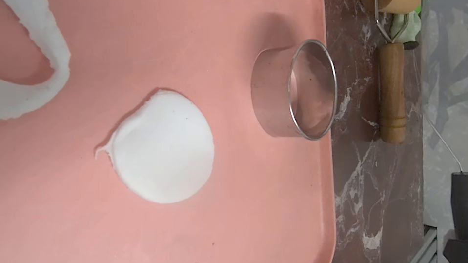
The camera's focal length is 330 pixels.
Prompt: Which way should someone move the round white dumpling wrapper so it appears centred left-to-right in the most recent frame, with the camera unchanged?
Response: right

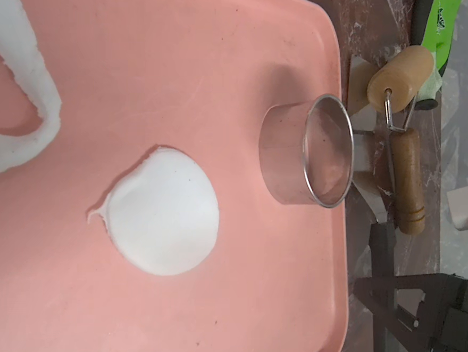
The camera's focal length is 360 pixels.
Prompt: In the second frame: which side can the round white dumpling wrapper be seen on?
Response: left

